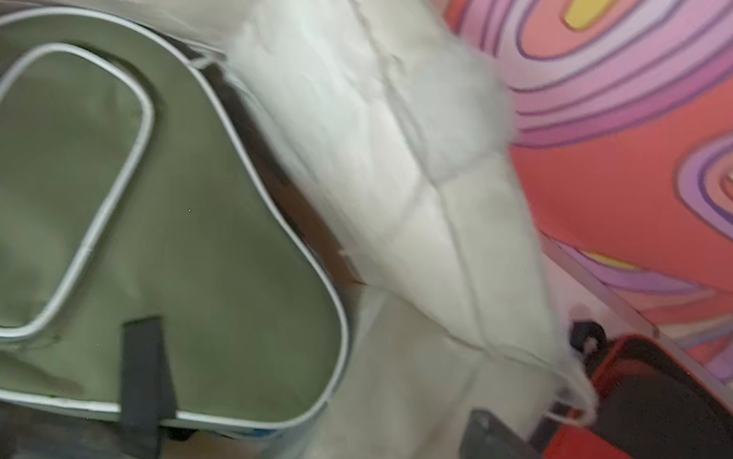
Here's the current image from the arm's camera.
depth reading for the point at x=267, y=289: 28.8 cm
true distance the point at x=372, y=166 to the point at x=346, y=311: 15.4 cm
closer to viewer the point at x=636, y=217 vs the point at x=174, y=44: The point at x=174, y=44
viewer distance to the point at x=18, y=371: 21.2 cm
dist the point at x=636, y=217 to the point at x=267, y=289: 41.9 cm
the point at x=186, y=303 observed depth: 26.1 cm
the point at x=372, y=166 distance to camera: 21.0 cm
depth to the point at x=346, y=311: 34.2 cm
